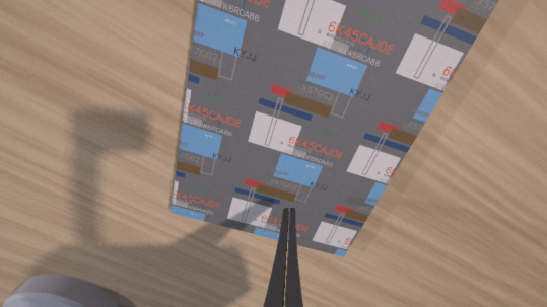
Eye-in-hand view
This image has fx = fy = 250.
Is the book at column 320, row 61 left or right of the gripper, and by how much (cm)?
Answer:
right by 1.7
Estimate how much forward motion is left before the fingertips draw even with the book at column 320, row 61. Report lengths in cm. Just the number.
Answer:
3.0
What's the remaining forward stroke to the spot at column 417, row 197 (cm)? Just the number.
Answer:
3.0
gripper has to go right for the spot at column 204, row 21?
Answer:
No.
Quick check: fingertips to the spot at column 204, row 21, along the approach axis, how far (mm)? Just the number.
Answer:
33
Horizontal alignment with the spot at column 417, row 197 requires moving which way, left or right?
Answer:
right
